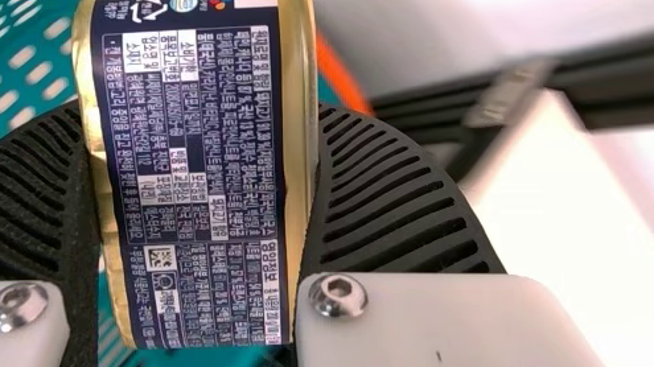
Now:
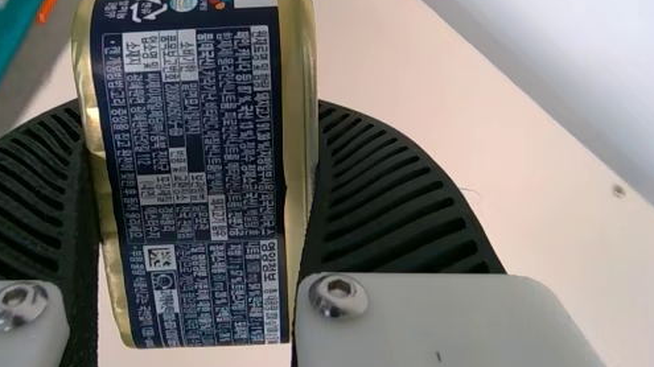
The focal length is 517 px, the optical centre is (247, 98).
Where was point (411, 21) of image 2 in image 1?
out of view
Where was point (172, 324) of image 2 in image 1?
moved
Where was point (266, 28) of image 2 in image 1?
moved
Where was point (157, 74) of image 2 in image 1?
moved
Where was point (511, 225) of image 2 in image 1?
out of view
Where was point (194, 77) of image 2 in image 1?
moved
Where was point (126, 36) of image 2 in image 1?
moved
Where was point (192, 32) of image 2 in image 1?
moved
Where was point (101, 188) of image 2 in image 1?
moved
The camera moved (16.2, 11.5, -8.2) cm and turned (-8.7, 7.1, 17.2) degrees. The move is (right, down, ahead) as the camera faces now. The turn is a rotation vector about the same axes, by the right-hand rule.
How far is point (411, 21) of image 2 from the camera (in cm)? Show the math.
Match in image 1: out of view, so can't triangulate
Depth by eye ≈ 49.9 cm
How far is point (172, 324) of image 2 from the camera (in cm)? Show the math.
Match in image 1: it moved, so can't triangulate
Depth by eye ≈ 12.3 cm
